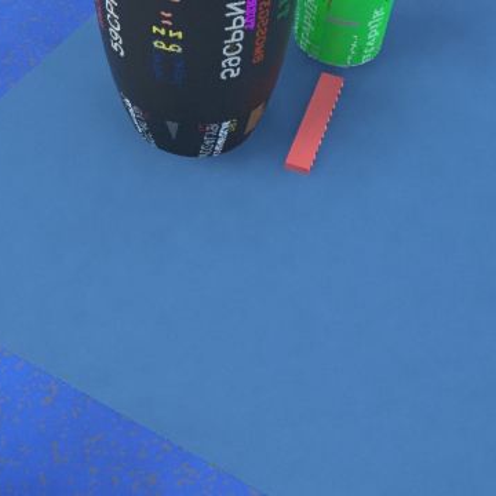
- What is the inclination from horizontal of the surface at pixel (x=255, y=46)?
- approx. 88 degrees
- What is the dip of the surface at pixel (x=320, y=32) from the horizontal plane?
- approx. 90 degrees
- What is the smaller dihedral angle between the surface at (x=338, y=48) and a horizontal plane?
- approx. 90 degrees
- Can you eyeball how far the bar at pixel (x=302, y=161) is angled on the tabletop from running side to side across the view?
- approx. 71 degrees
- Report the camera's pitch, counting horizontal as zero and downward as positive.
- approx. 55 degrees
